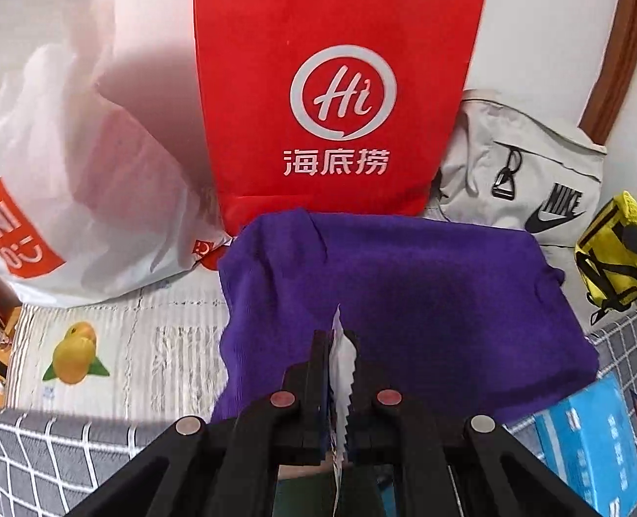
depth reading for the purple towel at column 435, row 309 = 27.2 cm.
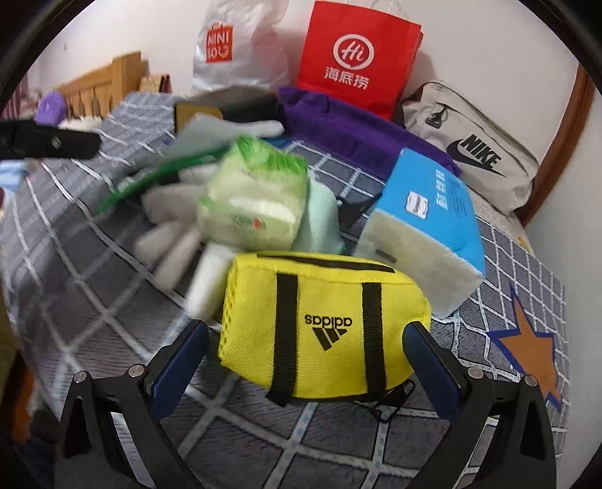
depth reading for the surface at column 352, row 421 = 10.0 cm.
